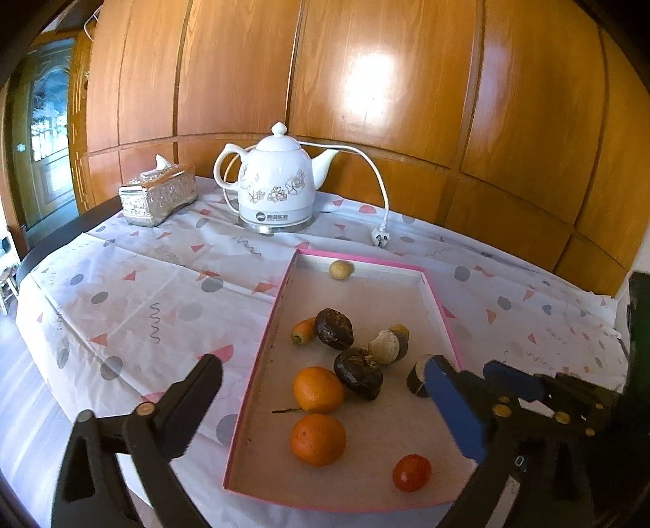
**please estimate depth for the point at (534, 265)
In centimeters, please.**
45.9 centimeters.

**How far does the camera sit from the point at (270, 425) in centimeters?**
17.2 centimeters.

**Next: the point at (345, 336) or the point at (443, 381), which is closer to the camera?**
The point at (443, 381).

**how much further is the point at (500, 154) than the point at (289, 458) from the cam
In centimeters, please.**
22.7 centimeters.

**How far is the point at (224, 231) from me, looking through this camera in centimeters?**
41.2 centimeters.

